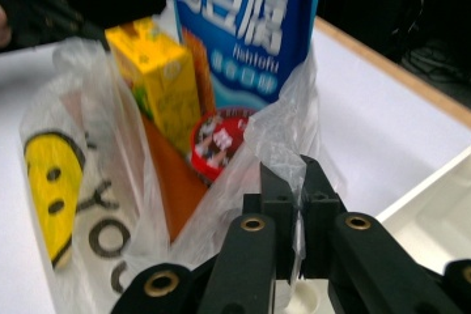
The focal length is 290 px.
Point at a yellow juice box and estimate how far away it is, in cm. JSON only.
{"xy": [153, 60], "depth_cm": 20.3}
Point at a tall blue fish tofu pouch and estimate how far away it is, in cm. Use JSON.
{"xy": [246, 35], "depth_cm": 18.6}
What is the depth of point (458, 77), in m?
1.565
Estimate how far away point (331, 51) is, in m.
0.428
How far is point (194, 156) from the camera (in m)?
0.193
